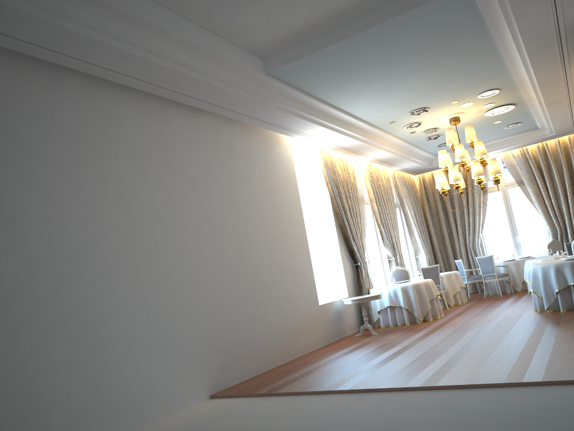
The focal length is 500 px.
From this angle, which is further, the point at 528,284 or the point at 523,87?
the point at 528,284

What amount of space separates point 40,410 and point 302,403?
264 centimetres

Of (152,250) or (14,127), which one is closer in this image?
(14,127)

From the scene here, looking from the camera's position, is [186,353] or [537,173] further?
[537,173]

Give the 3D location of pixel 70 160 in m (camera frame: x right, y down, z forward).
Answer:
(-2.43, -0.62, 5.58)

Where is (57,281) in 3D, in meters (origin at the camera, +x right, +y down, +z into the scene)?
(-2.37, 0.68, 5.13)

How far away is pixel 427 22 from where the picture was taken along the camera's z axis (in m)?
6.55

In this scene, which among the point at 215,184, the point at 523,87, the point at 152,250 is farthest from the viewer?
the point at 523,87

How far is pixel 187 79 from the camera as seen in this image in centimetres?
640

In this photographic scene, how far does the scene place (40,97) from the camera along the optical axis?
17.8 feet

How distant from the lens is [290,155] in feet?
32.7

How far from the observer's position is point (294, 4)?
6004 mm

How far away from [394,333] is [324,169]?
376 cm

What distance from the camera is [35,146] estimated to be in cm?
525

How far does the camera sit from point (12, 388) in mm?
4529

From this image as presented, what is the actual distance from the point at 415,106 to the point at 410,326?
14.6 feet

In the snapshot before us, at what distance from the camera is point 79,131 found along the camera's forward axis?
5771 mm

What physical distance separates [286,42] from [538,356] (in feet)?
16.7

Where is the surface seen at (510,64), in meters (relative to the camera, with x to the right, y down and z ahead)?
(3.79, -2.56, 8.44)

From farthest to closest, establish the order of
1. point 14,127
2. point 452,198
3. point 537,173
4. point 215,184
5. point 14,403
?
1. point 452,198
2. point 537,173
3. point 215,184
4. point 14,127
5. point 14,403

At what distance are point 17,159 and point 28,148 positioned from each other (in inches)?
7.6

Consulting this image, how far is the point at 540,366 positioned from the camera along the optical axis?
16.8 feet

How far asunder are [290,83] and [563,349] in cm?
519
